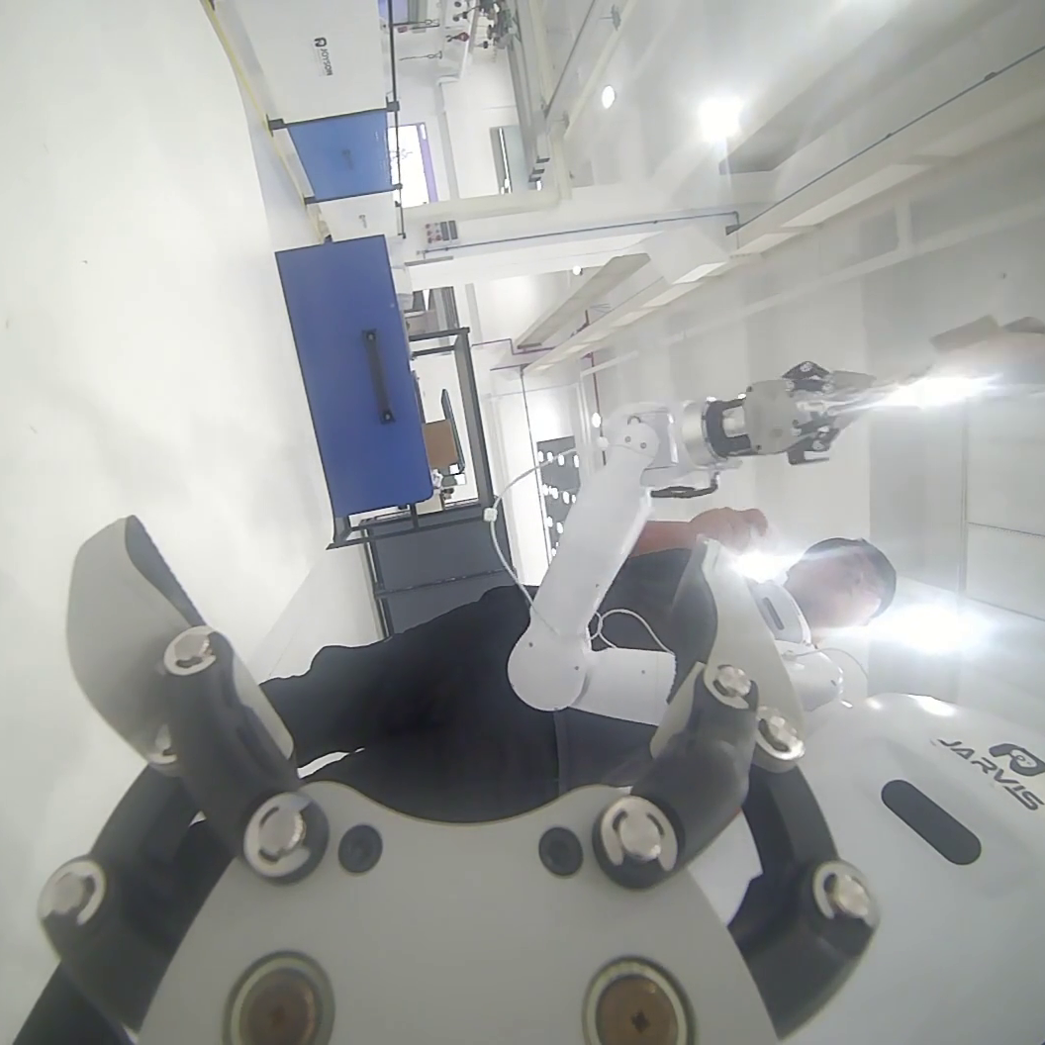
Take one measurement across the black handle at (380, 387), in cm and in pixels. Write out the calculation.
Actual span ≈ 13.7 cm
Endpoints: (368, 330), (388, 423)
Apparent span = √((388 − 368)² + (423 − 330)²) = 95 px
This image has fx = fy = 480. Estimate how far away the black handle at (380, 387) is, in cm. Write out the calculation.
Distance = focal length × actual span / apparent span = 480 × 13.7 / 95 = 69.2 cm
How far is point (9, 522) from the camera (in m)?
0.142
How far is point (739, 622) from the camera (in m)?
0.096
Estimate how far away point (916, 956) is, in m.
0.250
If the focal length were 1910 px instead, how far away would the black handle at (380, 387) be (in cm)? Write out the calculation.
Distance = focal length × actual span / apparent span = 1910 × 13.7 / 95 = 275.4 cm
